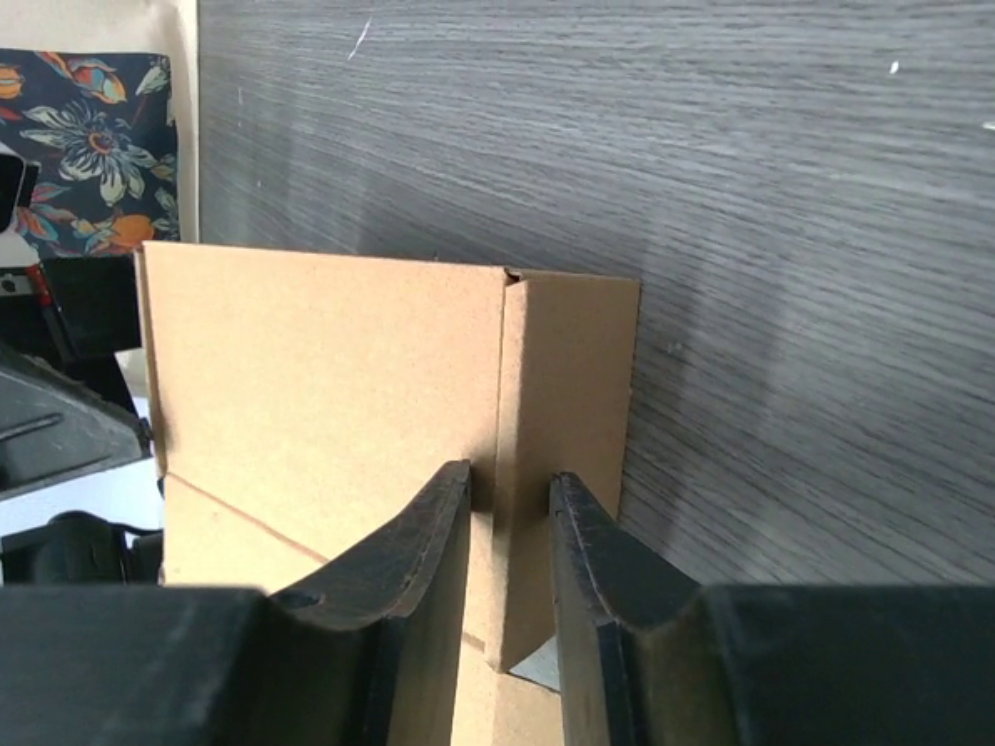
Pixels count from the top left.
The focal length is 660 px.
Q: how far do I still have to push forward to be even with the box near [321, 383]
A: Approx. 0.036 m.
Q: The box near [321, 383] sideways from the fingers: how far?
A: 0.052 m to the left.
